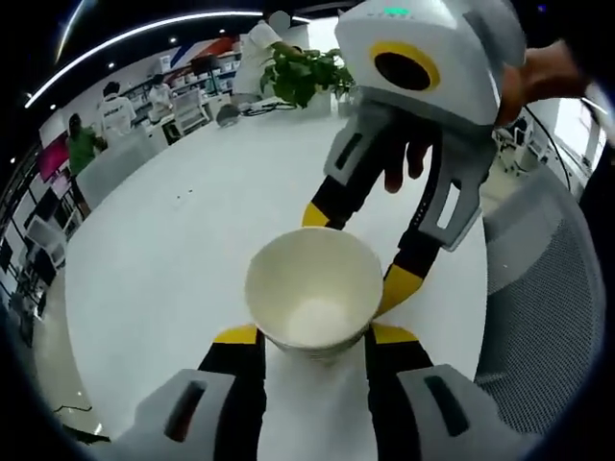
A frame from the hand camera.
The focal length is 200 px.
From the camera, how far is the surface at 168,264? 10.7 inches.
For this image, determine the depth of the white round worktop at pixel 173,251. 11.5 inches.
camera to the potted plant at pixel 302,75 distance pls 20.5 inches.
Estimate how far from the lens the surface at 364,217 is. 12.2 inches.
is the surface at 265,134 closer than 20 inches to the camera No.
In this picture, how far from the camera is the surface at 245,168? 17.7 inches.
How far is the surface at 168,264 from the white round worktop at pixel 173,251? 1.1 inches.
